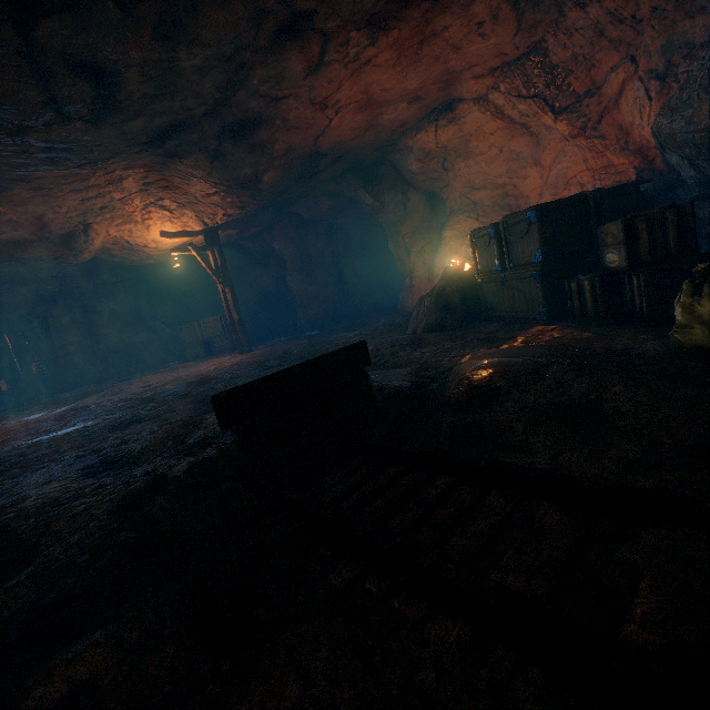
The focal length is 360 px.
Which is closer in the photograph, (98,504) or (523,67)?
(98,504)

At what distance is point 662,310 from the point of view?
13.2ft

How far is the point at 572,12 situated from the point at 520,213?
3.60 meters

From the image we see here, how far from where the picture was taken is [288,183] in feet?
33.7

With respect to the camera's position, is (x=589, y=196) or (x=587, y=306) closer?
(x=587, y=306)

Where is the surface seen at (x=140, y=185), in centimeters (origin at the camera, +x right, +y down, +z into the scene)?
(-585, -461, 967)

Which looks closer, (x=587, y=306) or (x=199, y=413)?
(x=587, y=306)

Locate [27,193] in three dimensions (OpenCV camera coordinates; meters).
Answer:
(-7.92, -3.90, 8.58)

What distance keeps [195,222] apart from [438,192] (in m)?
8.06

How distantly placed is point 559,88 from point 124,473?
31.8 feet

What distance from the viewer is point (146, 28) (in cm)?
421

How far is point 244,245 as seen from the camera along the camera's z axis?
690 inches

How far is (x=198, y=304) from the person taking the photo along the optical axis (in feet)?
65.9

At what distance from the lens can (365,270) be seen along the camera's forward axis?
780 inches

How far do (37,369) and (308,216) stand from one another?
63.1 ft

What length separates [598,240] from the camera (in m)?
5.07

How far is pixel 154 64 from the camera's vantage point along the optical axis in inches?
193

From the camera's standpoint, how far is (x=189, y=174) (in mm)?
8570

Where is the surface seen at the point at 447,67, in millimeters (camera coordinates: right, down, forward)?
(1836, -5705, 7035)

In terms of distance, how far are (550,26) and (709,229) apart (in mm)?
4406

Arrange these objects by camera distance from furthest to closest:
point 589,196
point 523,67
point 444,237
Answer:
point 444,237 → point 523,67 → point 589,196

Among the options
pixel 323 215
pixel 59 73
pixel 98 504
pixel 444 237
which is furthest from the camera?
pixel 323 215

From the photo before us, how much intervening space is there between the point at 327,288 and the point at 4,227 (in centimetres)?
1121
